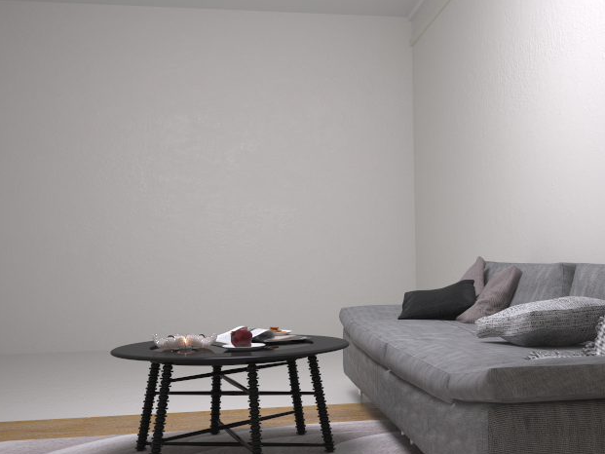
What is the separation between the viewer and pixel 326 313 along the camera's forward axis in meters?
8.40

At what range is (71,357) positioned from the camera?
773 centimetres

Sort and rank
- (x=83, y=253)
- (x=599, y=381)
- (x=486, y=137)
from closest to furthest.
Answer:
1. (x=599, y=381)
2. (x=486, y=137)
3. (x=83, y=253)

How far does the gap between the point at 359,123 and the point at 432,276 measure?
175cm

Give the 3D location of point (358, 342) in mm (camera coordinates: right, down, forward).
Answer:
(280, 580, 4343)

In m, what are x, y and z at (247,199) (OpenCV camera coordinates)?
(-0.51, -0.27, 8.39)

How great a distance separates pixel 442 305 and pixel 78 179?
4798 millimetres

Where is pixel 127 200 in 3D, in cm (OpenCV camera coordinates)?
(-161, -25, 829)

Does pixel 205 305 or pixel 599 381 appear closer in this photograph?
pixel 599 381

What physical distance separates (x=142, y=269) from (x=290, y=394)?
4.99m

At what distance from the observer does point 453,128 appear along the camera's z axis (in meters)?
6.97

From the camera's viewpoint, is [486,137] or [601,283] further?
[486,137]

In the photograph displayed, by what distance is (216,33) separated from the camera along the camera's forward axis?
842 cm

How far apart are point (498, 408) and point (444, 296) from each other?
2322mm

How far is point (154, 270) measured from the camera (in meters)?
8.29

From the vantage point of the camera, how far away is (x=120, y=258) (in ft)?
27.1

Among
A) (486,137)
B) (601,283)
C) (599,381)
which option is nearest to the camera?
(599,381)

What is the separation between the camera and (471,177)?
254 inches

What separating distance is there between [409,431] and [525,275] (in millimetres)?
1401

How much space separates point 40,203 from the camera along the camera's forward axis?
8235mm

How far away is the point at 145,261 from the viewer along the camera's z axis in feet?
27.2

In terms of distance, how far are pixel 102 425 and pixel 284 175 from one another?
4.40 meters

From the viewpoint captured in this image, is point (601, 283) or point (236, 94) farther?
point (236, 94)
